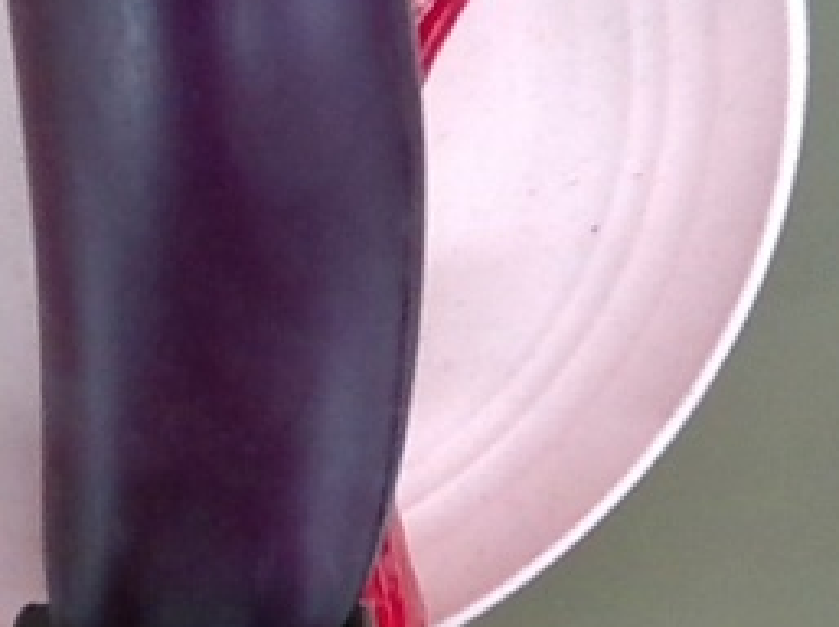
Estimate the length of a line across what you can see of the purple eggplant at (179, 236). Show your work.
Real size ~ 3.8 cm
Opposite edges: (37, 242), (419, 227)
Size in the image = sqrt((419 - 37)**2 + (242 - 227)**2) = 382 px
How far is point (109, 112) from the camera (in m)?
0.11
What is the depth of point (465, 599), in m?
0.23
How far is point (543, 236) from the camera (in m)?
0.22
